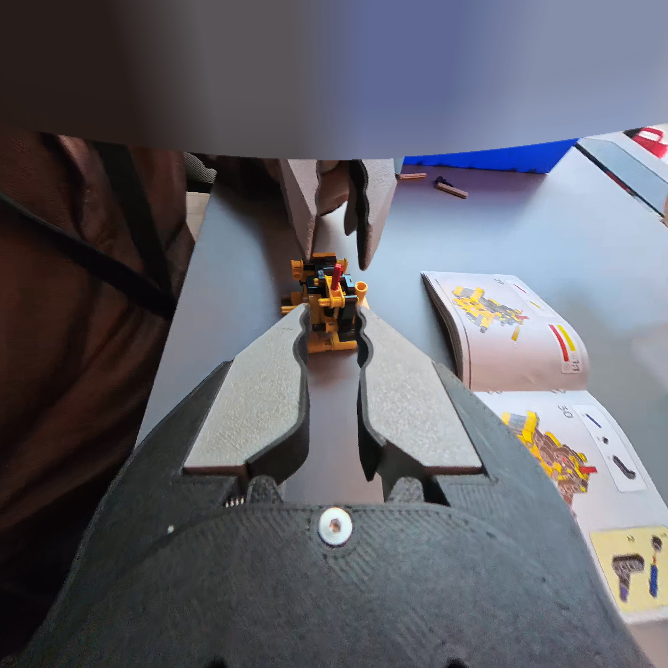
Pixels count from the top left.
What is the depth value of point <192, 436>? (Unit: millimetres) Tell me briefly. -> Point <192, 436> has a depth from the camera of 70 millimetres.
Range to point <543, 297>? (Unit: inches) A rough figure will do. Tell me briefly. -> Looking through the camera, point <543, 297> is about 10 inches away.
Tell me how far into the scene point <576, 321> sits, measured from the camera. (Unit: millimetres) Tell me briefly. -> Point <576, 321> sits 252 millimetres from the camera.
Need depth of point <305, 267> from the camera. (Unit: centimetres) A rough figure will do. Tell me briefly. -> The z-distance from the camera to point <305, 267> is 20 centimetres.
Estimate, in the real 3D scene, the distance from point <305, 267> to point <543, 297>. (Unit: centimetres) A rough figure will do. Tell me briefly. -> Point <305, 267> and point <543, 297> are 23 centimetres apart.
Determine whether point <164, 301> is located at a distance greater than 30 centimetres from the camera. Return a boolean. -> false
